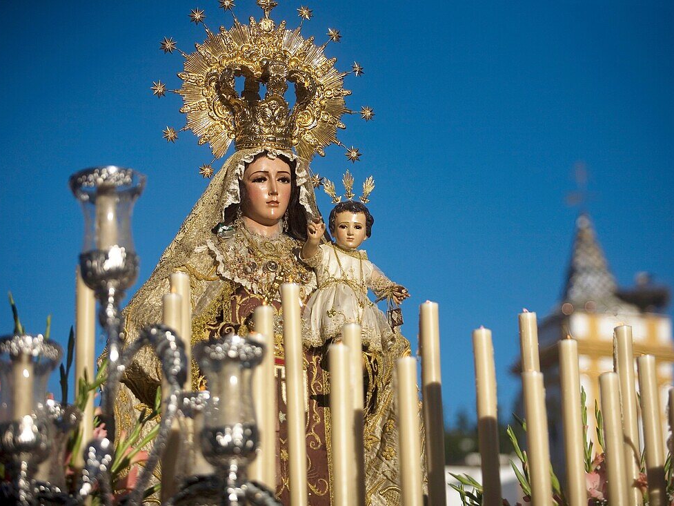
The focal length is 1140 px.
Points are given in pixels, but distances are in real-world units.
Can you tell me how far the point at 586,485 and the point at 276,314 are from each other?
1.89m

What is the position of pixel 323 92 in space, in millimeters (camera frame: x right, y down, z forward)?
(-58, -668, 4762)

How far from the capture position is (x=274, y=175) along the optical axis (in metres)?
4.54

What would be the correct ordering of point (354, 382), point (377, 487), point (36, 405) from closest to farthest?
point (36, 405)
point (354, 382)
point (377, 487)

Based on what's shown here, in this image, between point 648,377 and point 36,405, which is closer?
point 36,405

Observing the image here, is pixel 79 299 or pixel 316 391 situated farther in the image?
pixel 316 391

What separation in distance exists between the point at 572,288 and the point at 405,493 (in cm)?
2022

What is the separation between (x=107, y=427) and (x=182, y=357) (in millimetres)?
523

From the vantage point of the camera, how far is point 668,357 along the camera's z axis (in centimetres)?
1150

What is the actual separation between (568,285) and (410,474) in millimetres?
20126

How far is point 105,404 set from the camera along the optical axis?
2209 millimetres

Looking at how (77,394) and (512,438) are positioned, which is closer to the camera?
(77,394)

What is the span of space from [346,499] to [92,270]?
706 millimetres

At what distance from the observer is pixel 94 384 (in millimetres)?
2437

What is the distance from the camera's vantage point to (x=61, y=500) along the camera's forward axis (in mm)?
2112

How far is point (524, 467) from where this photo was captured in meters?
2.96

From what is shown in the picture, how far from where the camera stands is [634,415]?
2771mm

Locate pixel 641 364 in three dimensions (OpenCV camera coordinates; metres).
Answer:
(0.73, 0.27, 2.73)

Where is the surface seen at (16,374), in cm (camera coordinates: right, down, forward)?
(-59, 22, 211)

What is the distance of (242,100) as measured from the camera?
4684 mm

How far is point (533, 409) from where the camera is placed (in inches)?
94.3

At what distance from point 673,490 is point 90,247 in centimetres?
160

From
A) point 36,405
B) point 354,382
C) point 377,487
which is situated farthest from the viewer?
point 377,487
